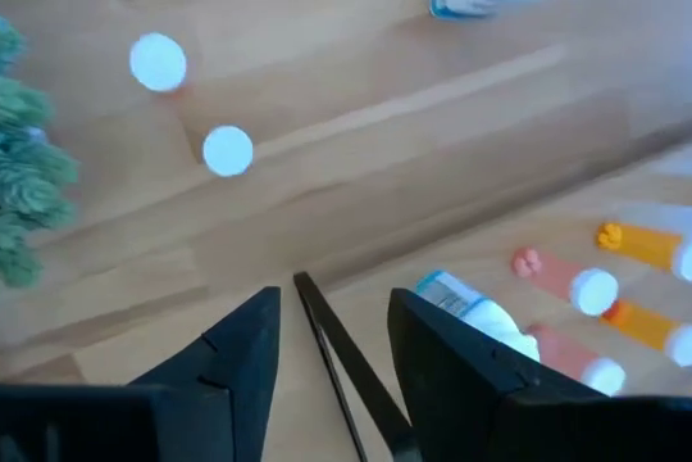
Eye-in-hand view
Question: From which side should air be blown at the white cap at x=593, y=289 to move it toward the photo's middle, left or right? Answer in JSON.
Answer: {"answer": "right"}

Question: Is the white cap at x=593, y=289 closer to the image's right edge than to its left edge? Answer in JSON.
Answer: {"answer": "yes"}

